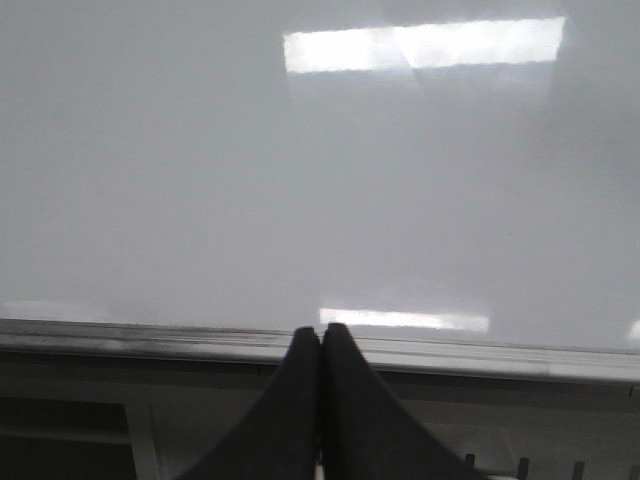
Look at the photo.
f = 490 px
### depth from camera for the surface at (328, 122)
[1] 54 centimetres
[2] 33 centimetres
2

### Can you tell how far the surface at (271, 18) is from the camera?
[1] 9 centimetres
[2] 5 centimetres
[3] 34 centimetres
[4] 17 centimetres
3

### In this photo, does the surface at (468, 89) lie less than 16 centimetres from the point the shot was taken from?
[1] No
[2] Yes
1

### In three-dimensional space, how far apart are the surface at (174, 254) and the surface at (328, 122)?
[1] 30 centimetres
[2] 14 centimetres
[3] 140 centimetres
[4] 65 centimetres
2

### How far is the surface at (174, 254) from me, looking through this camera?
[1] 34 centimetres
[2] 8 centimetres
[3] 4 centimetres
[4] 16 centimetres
1

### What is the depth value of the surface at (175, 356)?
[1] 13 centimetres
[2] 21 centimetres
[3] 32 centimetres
3

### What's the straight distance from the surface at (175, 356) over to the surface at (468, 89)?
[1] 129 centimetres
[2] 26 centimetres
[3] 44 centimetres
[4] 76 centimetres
2

